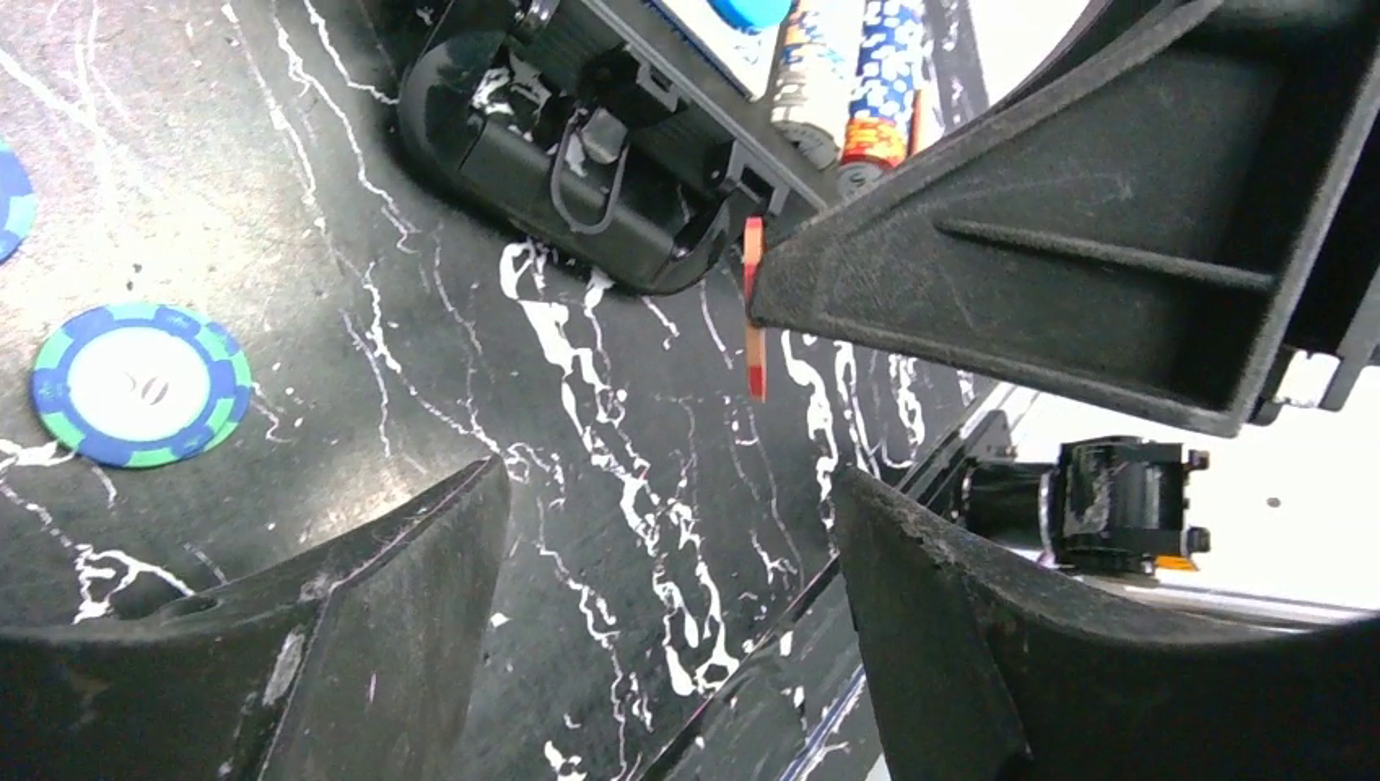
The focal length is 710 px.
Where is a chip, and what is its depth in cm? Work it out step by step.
Position in the image: (140, 370)
Opposite edges: (140, 303), (140, 467)
Apparent span = 467 − 303 = 164 px
True span ≈ 4.0 cm
Depth = focal length × true span ÷ apparent span = 710 × 4.0 ÷ 164 = 17.3 cm
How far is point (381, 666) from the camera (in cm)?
8.9
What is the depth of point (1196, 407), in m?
0.110
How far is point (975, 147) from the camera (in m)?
0.113
